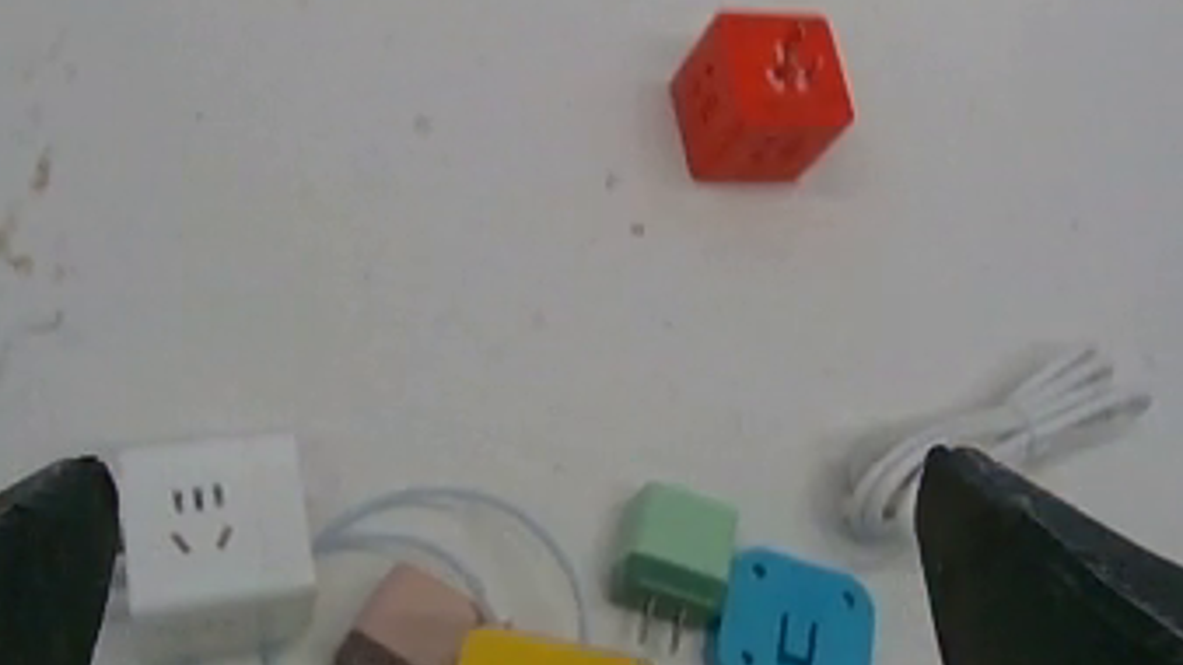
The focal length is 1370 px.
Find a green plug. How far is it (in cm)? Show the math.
Position in the image: (677, 547)
Opposite edges: (662, 617), (689, 491)
Span in the image = sqrt((689 - 662)**2 + (617 - 491)**2) = 129 px
True span ~ 5.0 cm
Depth = focal length * true span / span in the image = 1370 * 5.0 / 129 = 53.1 cm
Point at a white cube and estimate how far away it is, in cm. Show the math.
Position in the image: (211, 537)
Opposite edges: (201, 443), (227, 651)
Span in the image = sqrt((227 - 201)**2 + (651 - 443)**2) = 210 px
True span ~ 7.3 cm
Depth = focal length * true span / span in the image = 1370 * 7.3 / 210 = 47.6 cm
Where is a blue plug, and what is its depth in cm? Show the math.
Position in the image: (796, 631)
Opposite edges: (722, 610), (868, 659)
Span in the image = sqrt((868 - 722)**2 + (659 - 610)**2) = 154 px
True span ~ 6.3 cm
Depth = focal length * true span / span in the image = 1370 * 6.3 / 154 = 56.0 cm
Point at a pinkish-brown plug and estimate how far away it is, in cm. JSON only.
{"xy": [404, 645], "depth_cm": 47.5}
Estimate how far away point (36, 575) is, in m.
0.126
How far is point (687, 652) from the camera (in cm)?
53.4
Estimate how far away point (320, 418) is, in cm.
53.4
